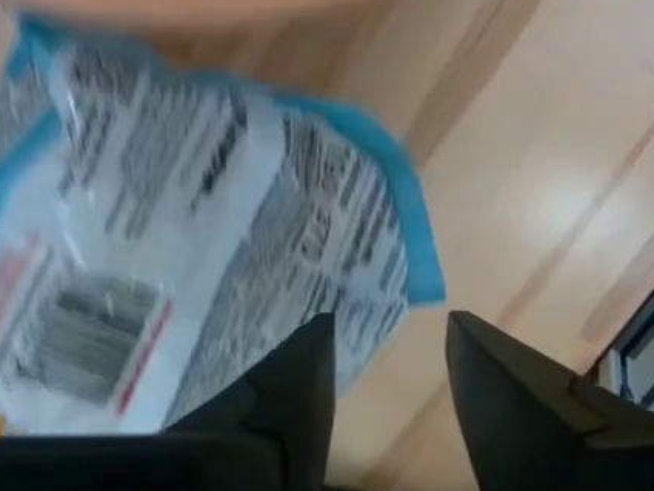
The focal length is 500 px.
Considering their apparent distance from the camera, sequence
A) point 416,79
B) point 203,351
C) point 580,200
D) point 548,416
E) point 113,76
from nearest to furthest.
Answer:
point 548,416 → point 113,76 → point 203,351 → point 416,79 → point 580,200

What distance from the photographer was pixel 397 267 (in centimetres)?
11.4

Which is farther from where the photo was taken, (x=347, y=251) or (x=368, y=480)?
(x=368, y=480)

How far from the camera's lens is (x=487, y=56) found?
15.4 cm

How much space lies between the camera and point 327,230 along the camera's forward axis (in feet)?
0.372

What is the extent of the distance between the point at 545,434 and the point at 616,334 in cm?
19.3

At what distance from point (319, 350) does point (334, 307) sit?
0.032 metres

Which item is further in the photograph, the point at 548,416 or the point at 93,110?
the point at 93,110

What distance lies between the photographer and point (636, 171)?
0.612 ft

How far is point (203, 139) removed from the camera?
0.105 meters

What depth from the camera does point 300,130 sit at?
0.365 ft

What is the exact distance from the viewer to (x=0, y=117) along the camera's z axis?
10.4 cm

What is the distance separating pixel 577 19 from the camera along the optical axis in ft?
0.512

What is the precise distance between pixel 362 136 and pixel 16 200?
0.072m

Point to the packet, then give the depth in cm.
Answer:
(165, 260), 11.1 cm

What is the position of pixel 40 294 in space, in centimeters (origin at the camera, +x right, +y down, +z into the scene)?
(-6.1, 1.1, 10.9)

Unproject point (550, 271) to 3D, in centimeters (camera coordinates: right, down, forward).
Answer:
(9.0, 1.1, 19.7)

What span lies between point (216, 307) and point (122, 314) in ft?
0.067
